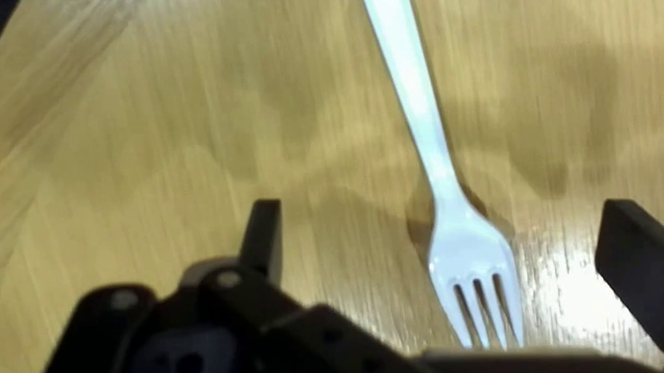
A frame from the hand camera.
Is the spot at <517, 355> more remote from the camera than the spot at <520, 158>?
no
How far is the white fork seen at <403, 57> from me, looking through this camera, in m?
0.170
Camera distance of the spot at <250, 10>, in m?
0.173
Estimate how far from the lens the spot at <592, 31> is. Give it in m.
0.169
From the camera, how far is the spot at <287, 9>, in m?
0.172
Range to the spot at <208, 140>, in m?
0.185
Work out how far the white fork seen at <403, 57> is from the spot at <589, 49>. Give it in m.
0.054
